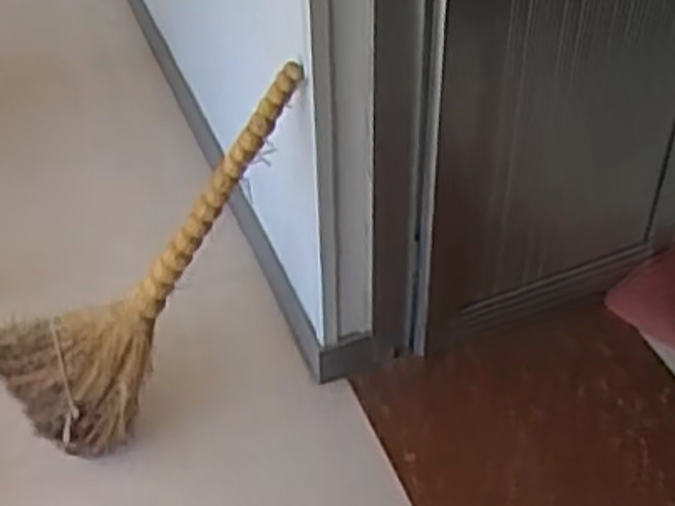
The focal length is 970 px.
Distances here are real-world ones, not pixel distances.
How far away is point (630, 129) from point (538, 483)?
62.3 cm

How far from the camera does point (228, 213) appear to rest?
160.7 cm

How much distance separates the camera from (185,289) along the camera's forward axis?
1708 mm

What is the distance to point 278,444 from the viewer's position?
1.612 m

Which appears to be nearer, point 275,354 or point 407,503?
point 407,503

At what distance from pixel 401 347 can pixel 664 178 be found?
22.65 inches

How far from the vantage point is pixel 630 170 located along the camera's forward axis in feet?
5.671

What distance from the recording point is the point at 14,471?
1.605m

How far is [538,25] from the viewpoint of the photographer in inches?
57.16

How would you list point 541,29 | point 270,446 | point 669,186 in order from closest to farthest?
point 541,29
point 270,446
point 669,186

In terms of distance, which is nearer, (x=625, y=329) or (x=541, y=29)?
(x=541, y=29)

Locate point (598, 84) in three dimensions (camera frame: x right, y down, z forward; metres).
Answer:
(0.433, -0.279, 1.585)

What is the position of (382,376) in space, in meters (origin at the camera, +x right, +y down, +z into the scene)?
(0.082, 0.218, 1.738)

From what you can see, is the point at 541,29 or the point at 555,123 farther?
the point at 555,123

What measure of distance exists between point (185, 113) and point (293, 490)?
1158mm

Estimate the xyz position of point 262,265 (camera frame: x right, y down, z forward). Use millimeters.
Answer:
(-127, 21, 1676)

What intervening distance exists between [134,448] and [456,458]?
1.724 feet

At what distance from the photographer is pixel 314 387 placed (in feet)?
5.695

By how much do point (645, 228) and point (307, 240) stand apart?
68.3 cm

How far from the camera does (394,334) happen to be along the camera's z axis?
1.728 metres

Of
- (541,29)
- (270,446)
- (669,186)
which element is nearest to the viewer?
(541,29)

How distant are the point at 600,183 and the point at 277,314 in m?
0.624

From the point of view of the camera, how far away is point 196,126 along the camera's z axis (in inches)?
94.28
